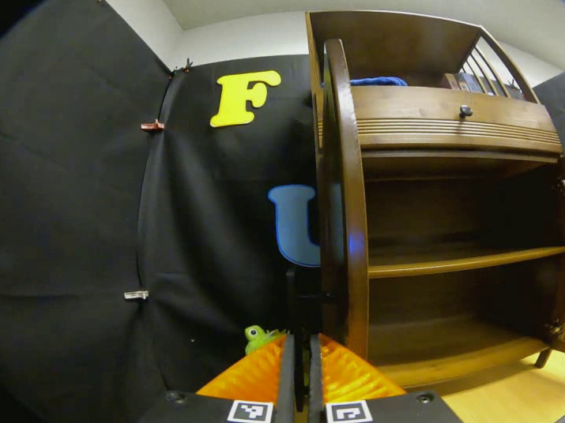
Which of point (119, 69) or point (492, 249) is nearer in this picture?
point (492, 249)

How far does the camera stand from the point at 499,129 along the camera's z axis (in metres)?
0.34

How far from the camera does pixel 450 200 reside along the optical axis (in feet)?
2.31

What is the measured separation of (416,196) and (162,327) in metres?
1.05

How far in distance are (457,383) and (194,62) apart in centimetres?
176.0

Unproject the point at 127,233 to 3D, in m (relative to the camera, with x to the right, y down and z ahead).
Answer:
(-0.544, 0.085, 0.766)

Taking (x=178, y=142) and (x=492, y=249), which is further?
(x=178, y=142)

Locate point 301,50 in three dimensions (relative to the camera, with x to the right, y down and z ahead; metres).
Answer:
(0.080, -0.945, 1.060)

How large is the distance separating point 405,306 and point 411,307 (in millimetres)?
21

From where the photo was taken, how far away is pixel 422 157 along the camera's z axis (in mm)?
396

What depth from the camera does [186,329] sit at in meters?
0.82

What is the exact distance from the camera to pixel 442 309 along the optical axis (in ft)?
2.20

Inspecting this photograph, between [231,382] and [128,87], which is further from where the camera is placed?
[128,87]

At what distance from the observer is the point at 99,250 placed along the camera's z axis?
624 millimetres

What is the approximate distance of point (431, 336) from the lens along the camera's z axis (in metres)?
0.57

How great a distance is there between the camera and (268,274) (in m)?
0.85

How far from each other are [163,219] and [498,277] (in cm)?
123.9

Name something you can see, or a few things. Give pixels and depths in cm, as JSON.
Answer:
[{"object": "green frog toy", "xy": [259, 337], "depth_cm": 49.6}]
